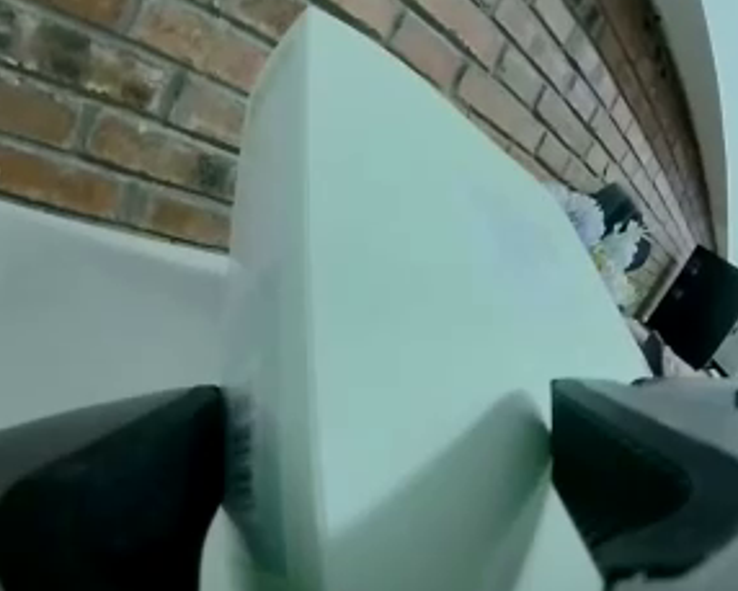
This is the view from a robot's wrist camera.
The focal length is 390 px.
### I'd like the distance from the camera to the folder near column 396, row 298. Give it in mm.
About 93 mm.

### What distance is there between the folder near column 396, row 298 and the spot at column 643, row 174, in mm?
About 1132 mm.

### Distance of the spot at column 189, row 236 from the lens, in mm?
About 402 mm.

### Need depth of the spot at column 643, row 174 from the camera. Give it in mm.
About 891 mm.

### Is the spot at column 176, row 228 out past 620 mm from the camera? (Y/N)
N.

